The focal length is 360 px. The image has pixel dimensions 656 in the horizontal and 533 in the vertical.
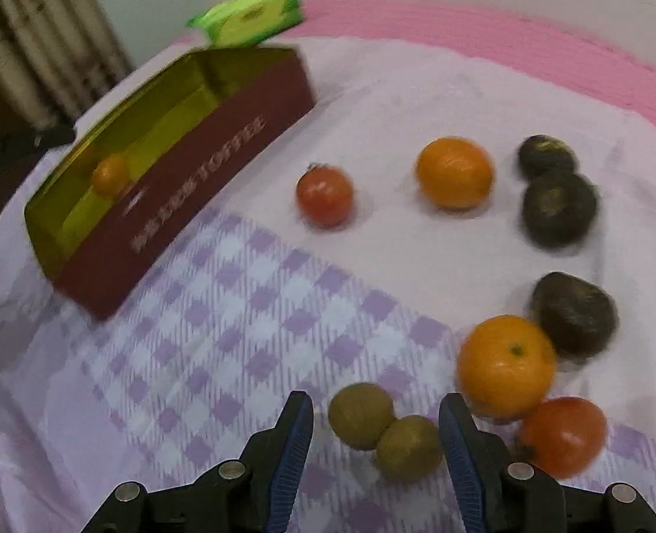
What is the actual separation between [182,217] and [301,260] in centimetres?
9.4

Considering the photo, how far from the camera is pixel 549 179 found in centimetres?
15.0

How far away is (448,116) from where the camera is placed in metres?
0.229

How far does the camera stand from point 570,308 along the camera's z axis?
114 millimetres

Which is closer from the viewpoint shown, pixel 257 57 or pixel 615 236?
pixel 615 236

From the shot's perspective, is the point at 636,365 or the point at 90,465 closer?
the point at 636,365

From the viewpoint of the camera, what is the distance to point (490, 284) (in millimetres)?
156

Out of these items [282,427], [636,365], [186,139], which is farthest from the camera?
[186,139]

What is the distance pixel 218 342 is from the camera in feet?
0.565

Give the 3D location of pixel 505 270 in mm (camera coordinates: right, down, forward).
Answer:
(84, 1, 157)

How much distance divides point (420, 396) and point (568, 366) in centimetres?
6.7

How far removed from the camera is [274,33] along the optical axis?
408 mm

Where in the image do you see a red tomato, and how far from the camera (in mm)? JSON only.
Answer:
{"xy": [562, 436], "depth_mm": 92}

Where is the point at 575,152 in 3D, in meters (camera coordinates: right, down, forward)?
(0.156, -0.080, 0.186)

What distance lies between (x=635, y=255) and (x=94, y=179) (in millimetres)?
386

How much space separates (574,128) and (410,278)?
0.174 meters

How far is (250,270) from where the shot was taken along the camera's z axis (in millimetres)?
191

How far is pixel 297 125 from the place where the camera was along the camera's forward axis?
258 mm
